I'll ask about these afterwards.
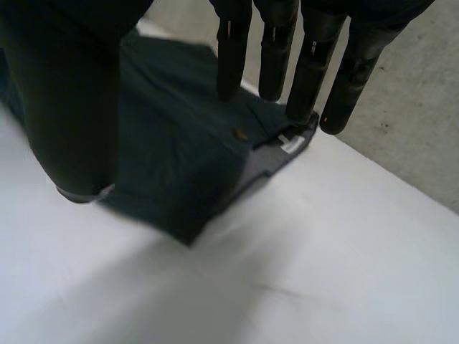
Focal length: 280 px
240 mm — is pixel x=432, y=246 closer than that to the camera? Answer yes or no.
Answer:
no
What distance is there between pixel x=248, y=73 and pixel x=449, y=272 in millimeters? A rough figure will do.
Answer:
Somewhere around 591 mm.
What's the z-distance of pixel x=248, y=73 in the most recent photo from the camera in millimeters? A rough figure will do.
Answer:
About 740 mm.
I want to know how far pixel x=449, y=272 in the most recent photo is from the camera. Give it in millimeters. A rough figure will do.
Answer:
The camera is 341 mm from pixel x=449, y=272 in the most recent photo.
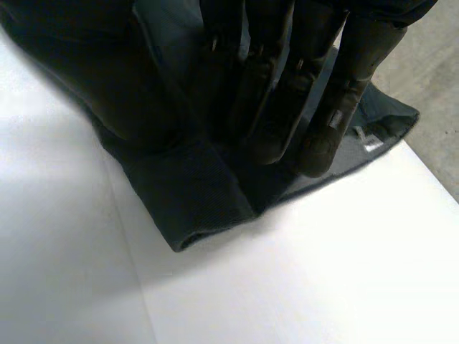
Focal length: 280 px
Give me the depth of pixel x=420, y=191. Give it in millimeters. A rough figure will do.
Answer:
The depth is 351 mm.
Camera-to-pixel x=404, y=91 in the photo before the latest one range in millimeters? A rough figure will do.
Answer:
I'd estimate 556 mm.
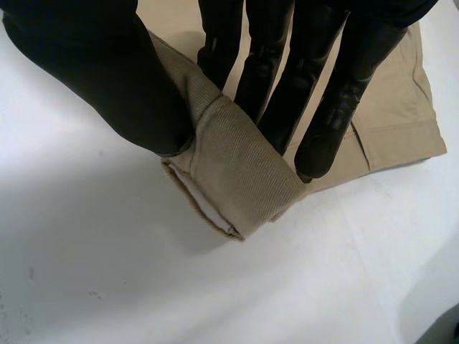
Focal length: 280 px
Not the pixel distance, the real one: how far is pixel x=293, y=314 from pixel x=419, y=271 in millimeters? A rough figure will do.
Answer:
Best guess: 160 mm.
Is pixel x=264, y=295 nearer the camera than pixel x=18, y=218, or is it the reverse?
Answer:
The closer one is pixel x=18, y=218.
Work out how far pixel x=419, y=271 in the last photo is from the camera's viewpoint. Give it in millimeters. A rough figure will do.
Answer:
Its depth is about 273 mm.
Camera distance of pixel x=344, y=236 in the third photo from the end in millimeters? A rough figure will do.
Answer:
Pixel x=344, y=236 in the third photo from the end sits about 308 mm away.
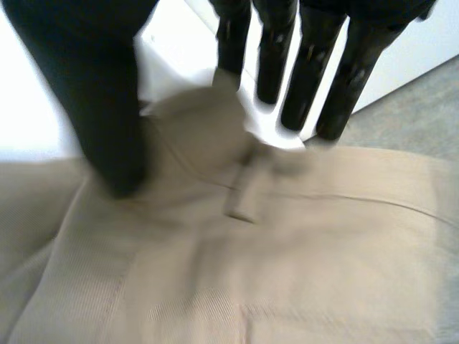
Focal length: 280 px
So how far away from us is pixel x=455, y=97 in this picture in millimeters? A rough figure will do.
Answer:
Pixel x=455, y=97 sits about 662 mm away.
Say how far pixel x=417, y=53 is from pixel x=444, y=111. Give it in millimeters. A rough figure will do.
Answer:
That's roughly 162 mm.
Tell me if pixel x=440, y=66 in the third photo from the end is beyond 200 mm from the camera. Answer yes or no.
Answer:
yes
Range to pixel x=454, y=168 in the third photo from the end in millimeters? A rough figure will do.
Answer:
Roughly 462 mm from the viewpoint.
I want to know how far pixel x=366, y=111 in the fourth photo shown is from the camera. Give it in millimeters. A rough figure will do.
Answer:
About 814 mm from the camera.
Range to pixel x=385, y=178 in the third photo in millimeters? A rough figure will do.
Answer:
290 mm, roughly.
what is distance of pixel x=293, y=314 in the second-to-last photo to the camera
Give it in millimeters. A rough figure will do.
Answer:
Roughly 198 mm from the viewpoint.
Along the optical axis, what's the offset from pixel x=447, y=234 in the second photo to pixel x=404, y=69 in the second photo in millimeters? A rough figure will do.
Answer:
Depth difference is 203 mm.
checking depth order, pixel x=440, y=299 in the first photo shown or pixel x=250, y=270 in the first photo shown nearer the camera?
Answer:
I'd say pixel x=250, y=270 in the first photo shown.
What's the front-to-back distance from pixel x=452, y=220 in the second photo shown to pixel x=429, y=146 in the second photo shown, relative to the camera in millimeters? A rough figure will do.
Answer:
124 mm, approximately.
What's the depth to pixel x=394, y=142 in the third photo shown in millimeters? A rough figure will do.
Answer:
Its depth is about 302 mm.
